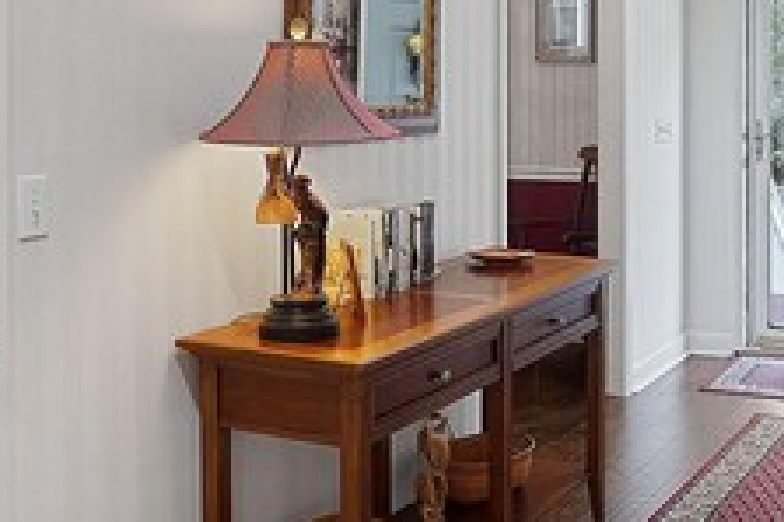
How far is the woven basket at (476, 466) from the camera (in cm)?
342.8
